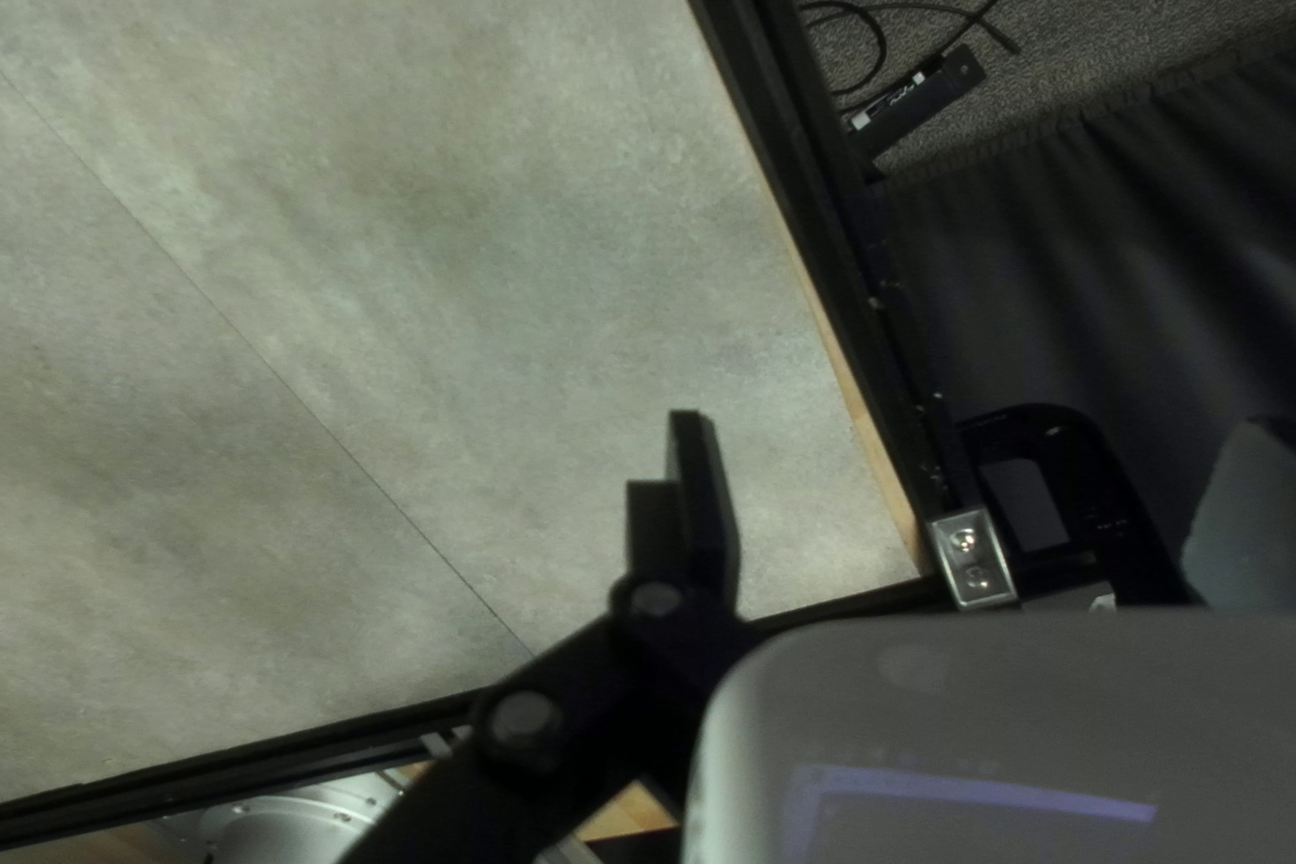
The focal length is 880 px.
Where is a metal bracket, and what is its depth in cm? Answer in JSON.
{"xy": [971, 557], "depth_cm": 29.0}
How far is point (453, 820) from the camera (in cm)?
9.4
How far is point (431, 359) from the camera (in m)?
0.274
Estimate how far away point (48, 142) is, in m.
0.239
